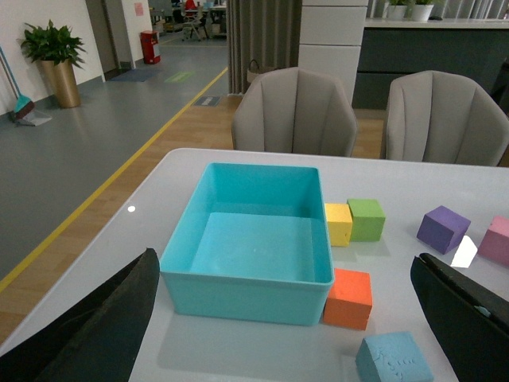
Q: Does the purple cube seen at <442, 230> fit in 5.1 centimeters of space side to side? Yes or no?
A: No.
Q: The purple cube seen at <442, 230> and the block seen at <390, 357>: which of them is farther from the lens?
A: The purple cube.
